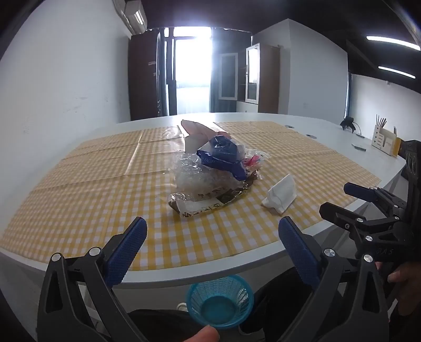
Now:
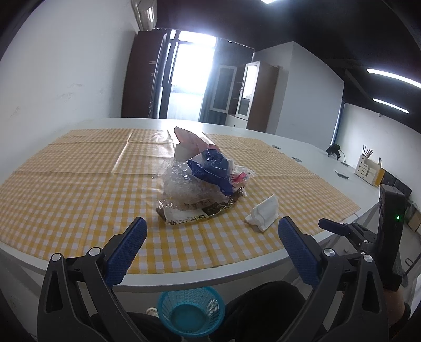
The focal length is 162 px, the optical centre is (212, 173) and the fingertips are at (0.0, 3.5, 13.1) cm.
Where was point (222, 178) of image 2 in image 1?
[233, 164]
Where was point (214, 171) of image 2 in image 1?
[223, 157]
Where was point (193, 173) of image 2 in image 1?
[203, 162]
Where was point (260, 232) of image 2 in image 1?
[278, 215]
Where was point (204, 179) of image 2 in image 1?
[215, 167]
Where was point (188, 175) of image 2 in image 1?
[198, 165]
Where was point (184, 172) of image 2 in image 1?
[194, 163]
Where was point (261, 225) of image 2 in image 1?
[279, 207]
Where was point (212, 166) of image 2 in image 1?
[221, 152]
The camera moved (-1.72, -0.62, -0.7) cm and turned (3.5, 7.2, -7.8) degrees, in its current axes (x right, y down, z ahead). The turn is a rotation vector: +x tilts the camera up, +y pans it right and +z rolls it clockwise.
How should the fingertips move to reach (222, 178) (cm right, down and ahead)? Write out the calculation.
In image 1: (233, 164)
Lens distortion: small
Without the rotation = (233, 164) rotated by (-3.5, -7.2, 7.8) degrees = (213, 175)
Disparity in x = 213 - 222 = -9 px, too small to triangulate
Depth by eye ≈ 29.8 cm
Right of the camera = (x - centre x) · depth / focal length = (222 - 212) · 29.8 / 162 = 1.8 cm
Down from the camera = (y - centre y) · depth / focal length = (178 - 173) · 29.8 / 162 = 0.9 cm
Offset = (right, down, depth) - fingertips = (1.8, 0.9, 29.8) - (0.0, 3.5, 13.1) = (1.8, -2.6, 16.7) cm
Would the fingertips close on that exact spot? no
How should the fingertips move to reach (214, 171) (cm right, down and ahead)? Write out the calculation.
In image 1: (223, 157)
Lens distortion: small
Without the rotation = (223, 157) rotated by (-3.5, -7.2, 7.8) degrees = (204, 167)
Disparity in x = 204 - 214 = -10 px
Pixels from centre = 204 - 212 = -8 px
Depth = (focal length · move right - pixels from centre · move ahead) / disparity = (162 · (-1.72) - (-8) · (-0.7)) / (-10) = (-278.64 - 5.6) / (-10) = -284.24 / (-10) = 28.4 cm
Right of the camera = (x - centre x) · depth / focal length = (214 - 212) · 28.4 / 162 = 0.4 cm
Down from the camera = (y - centre y) · depth / focal length = (171 - 173) · 28.4 / 162 = -0.4 cm
Offset = (right, down, depth) - fingertips = (0.4, -0.4, 28.4) - (0.0, 3.5, 13.1) = (0.4, -3.9, 15.3) cm
Would the fingertips close on that exact spot? no
